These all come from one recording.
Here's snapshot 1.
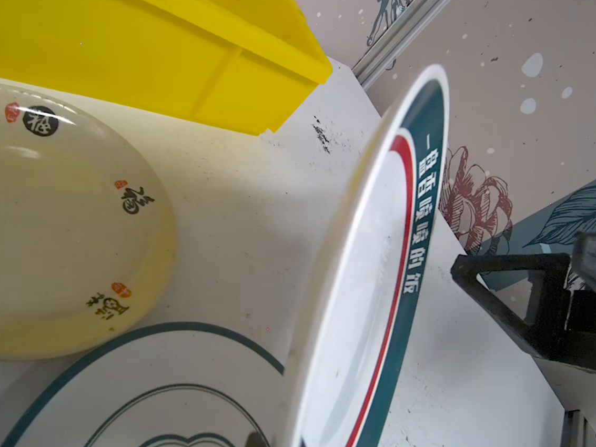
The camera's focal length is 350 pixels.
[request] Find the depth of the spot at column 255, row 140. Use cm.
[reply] 37.9 cm
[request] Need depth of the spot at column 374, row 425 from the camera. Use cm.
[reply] 19.0 cm
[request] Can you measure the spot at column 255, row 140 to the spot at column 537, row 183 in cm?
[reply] 52.5 cm
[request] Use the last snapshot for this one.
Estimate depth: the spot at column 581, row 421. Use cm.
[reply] 59.5 cm
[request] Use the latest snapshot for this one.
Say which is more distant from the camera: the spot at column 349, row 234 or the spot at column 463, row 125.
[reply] the spot at column 463, row 125
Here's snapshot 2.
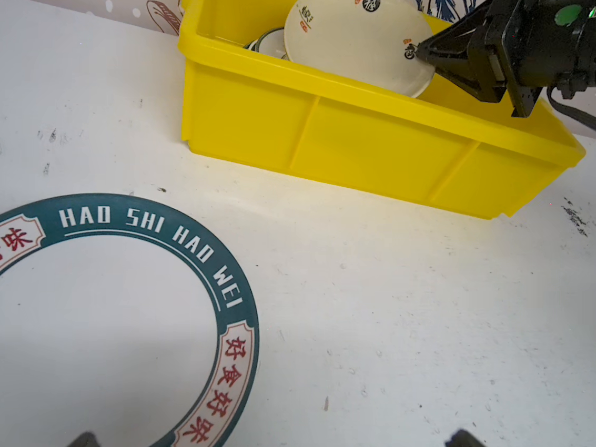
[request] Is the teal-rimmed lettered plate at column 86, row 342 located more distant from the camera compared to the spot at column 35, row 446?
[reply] yes
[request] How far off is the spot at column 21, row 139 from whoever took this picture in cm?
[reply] 26.5 cm
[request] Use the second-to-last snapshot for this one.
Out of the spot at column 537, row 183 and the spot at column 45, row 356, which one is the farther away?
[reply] the spot at column 537, row 183
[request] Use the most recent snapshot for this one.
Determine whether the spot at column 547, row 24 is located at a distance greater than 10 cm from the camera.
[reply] yes
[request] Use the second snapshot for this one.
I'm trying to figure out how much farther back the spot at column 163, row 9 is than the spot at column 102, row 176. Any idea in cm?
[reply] 17.3 cm
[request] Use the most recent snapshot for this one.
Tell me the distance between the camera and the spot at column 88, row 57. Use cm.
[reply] 36.0 cm
